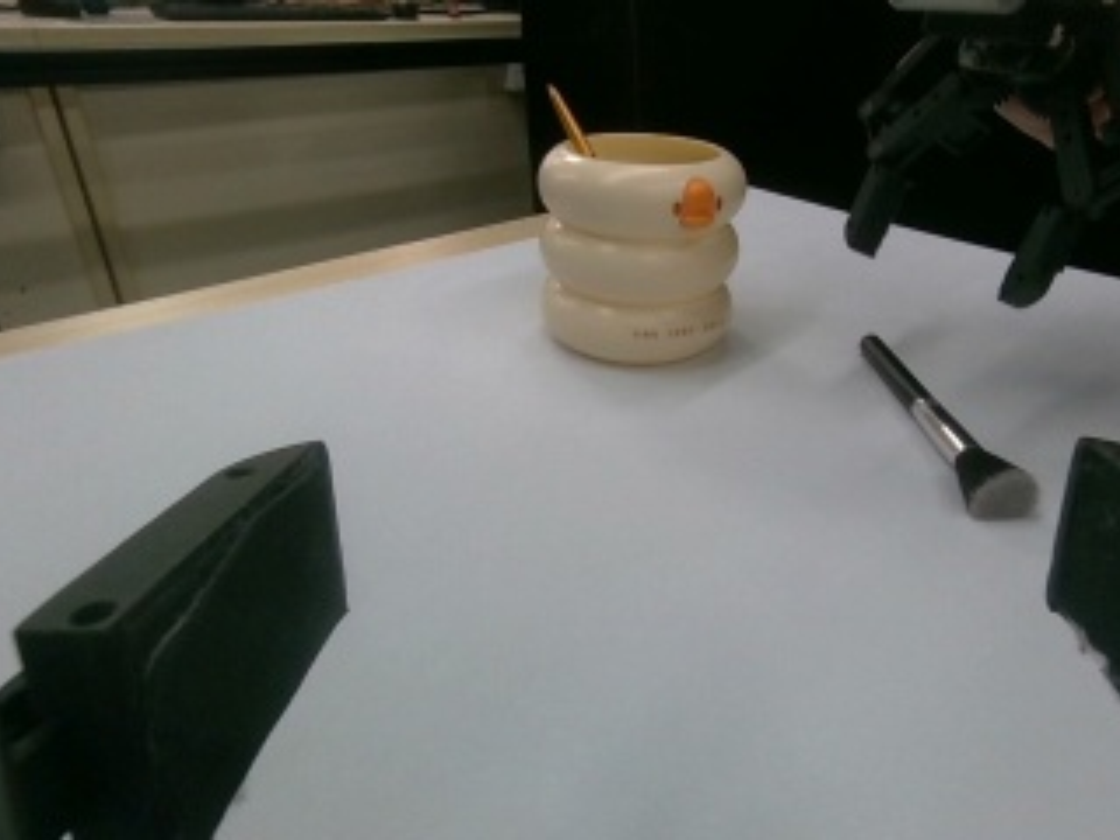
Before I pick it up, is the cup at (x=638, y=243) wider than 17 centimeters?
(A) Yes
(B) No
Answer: B
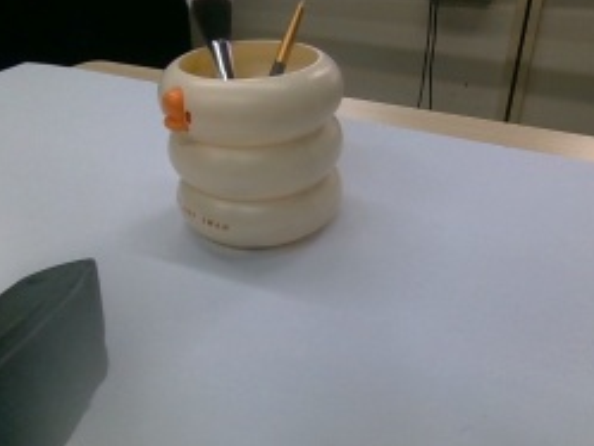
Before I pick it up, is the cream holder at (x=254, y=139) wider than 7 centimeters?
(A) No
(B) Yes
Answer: B
